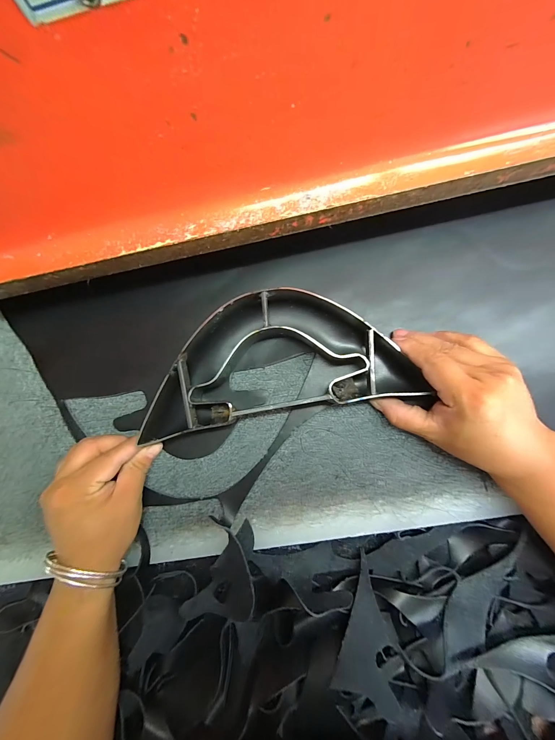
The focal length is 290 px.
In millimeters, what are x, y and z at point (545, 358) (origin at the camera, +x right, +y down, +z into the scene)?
(252, -10, 269)

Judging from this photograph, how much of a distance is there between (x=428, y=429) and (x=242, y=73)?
267mm

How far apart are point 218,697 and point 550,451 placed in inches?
13.61

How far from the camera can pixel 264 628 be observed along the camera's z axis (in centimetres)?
28.4

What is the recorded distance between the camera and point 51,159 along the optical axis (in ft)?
0.612

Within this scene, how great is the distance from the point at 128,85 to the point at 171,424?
0.245 m

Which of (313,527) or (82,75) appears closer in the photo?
(82,75)

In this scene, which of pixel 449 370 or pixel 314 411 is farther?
pixel 314 411

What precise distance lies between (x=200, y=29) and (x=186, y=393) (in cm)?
22.4

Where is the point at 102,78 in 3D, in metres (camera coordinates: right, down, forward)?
(-0.091, -0.151, 0.148)

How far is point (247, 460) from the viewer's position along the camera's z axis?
279 mm

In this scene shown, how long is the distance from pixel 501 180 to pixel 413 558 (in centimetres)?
33.8

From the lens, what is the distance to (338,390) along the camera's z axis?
26.2 cm

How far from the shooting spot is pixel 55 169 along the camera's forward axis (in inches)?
7.64

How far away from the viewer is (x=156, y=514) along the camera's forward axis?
27.8cm

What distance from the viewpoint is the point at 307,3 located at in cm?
13.2

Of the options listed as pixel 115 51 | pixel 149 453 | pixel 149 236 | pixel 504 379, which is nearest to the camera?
pixel 115 51

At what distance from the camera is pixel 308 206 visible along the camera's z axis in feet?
0.766

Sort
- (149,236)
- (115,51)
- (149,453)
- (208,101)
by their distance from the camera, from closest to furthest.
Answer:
(115,51)
(208,101)
(149,236)
(149,453)

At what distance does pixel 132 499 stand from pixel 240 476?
96mm

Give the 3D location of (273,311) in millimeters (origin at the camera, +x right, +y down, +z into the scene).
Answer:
(-4, -58, 284)

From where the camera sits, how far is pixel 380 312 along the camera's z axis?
0.934ft

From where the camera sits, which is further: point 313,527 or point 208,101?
point 313,527
